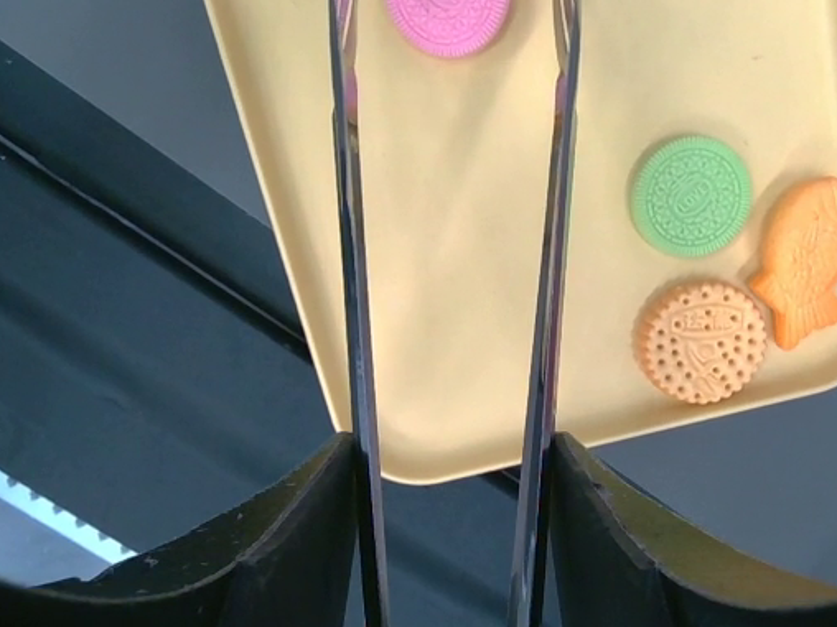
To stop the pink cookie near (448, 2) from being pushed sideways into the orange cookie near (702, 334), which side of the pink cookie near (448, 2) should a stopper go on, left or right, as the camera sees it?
Right
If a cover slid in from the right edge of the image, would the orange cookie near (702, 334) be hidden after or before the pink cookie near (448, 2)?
Before
